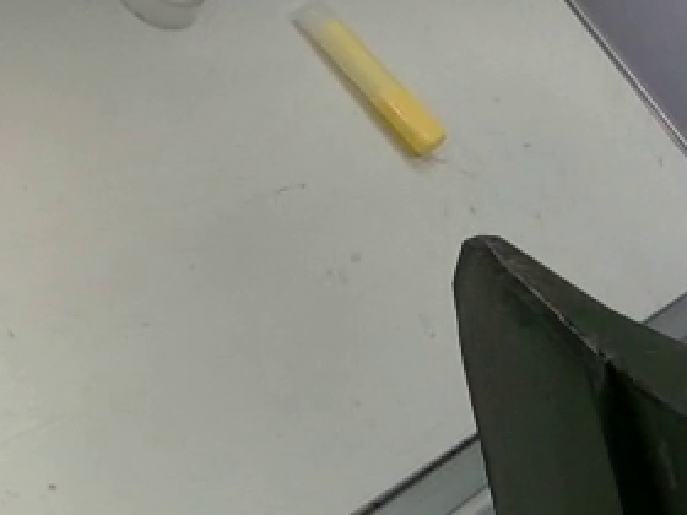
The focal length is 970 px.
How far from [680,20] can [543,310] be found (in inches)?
28.77

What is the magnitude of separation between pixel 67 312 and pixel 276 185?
0.467 ft

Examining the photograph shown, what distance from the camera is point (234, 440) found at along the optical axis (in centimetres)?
43.2

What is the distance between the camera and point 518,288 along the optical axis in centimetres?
12.1

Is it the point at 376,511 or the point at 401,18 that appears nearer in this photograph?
the point at 376,511

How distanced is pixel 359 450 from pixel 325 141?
0.177 m

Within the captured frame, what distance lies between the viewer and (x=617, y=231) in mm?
643

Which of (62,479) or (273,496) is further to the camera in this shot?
(273,496)

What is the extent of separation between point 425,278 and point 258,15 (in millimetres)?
185

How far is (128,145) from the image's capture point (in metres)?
0.476

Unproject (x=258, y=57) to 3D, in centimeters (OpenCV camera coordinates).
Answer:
(-5.0, -11.7, 55.3)

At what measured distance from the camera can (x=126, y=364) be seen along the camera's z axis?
0.422 m

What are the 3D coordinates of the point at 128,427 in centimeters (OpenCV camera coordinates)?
(-9.1, 7.1, 40.9)

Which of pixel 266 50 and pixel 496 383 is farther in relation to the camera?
pixel 266 50

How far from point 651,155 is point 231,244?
36.1cm

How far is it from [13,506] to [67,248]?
11.6cm

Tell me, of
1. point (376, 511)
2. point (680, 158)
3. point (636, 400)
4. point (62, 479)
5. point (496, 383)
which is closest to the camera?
point (636, 400)

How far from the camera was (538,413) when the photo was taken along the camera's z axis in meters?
0.113

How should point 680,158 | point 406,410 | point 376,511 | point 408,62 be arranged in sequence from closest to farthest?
point 376,511 → point 406,410 → point 408,62 → point 680,158

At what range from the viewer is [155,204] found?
1.536 feet

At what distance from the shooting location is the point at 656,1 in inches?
30.76

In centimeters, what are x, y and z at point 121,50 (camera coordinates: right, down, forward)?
(-12.0, -11.1, 50.3)

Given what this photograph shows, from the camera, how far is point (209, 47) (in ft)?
1.757
